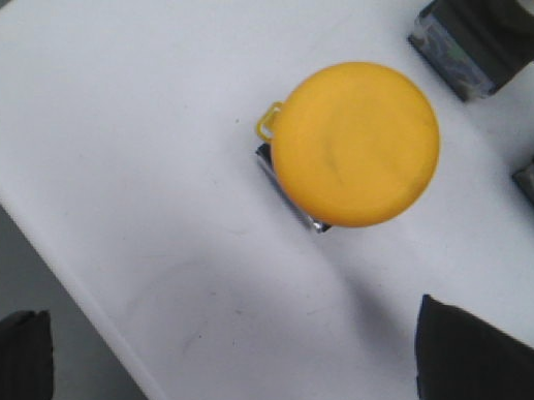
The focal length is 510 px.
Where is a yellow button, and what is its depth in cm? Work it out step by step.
Position in the image: (354, 142)
Opposite edges: (296, 203), (415, 85)
Apparent span = √((415 - 296)² + (203 - 85)²) = 168 px
Real span ≈ 3.8 cm
Depth = focal length · real span / apparent span = 510 · 3.8 / 168 = 11.5 cm
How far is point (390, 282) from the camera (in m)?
0.19
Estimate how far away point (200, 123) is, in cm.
19.0
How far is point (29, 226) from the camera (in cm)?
19.3
